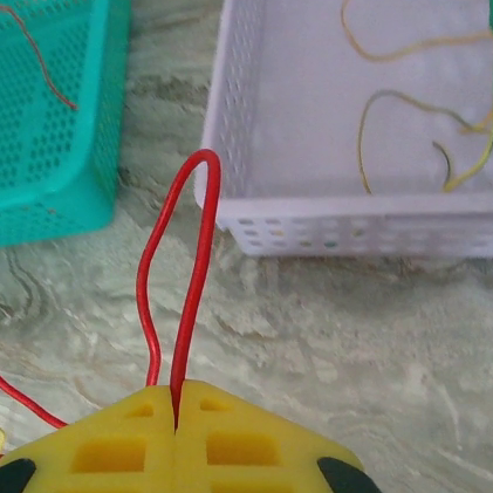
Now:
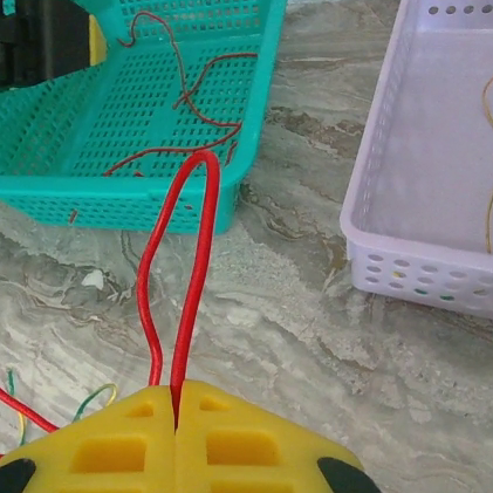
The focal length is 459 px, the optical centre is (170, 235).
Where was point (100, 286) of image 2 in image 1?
out of view
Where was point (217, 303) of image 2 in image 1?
[112, 304]
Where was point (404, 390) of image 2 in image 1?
[308, 352]
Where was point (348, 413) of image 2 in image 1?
[256, 390]
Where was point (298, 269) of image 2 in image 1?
[187, 247]
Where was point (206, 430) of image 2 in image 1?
on the gripper
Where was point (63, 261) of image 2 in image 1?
out of view
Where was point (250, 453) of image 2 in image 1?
on the gripper
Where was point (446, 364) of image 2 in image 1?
[345, 314]
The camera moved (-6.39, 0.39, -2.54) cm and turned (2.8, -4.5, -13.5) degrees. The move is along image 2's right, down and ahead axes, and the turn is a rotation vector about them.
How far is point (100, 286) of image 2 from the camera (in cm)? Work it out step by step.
Same point in image 1: out of view, so can't triangulate
Depth by eye ≈ 38.8 cm
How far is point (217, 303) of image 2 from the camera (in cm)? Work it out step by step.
Same point in image 1: (112, 304)
Lens distortion: small
Corrected for the turn = (112, 304) rotated by (-2.8, 4.5, 13.5) degrees = (131, 315)
Disparity in x = 131 - 217 = -86 px
Pixels from centre = 131 - 170 = -39 px
Depth = (focal length * move right - pixels from centre * move ahead) / disparity = (459 * (-6.39) - (-39) * (-2.54)) / (-86) = (-2933.01 - 99.06) / (-86) = -3032.07 / (-86) = 35.3 cm
